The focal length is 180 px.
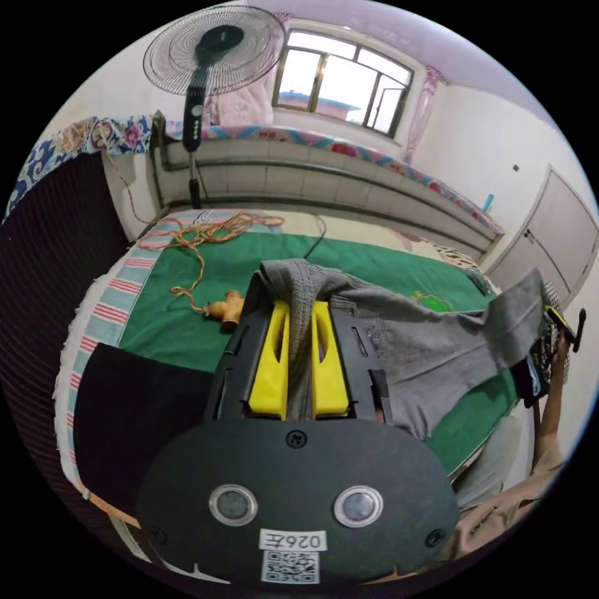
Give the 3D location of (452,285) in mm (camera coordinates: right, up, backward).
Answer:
(802, 103, -728)

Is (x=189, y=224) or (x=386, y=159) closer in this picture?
(x=189, y=224)

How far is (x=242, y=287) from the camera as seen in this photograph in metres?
0.511

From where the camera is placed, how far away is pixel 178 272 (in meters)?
0.483

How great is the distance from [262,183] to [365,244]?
88.3 centimetres

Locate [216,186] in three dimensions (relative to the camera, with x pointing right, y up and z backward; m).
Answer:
(-0.606, 0.849, -1.006)

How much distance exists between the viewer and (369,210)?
1332 millimetres

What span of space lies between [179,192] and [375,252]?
1.421 meters

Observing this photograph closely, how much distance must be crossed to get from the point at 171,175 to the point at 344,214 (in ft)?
4.571

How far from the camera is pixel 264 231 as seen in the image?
700mm

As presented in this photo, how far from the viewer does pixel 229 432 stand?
4.7cm

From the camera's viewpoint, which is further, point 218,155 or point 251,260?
point 218,155

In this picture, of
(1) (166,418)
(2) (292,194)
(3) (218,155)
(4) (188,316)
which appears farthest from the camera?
(2) (292,194)

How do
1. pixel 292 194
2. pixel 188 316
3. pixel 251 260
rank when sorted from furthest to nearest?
pixel 292 194
pixel 251 260
pixel 188 316

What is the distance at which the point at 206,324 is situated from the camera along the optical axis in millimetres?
407

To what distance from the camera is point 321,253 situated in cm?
62.8

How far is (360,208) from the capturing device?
52.02 inches

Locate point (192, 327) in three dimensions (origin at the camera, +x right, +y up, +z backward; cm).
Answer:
(-27.6, -5.8, -39.3)

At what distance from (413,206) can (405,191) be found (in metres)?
0.197

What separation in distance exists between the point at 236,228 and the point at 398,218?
1.511 metres

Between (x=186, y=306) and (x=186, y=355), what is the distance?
0.483 ft

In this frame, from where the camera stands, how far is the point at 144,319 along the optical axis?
36.6cm
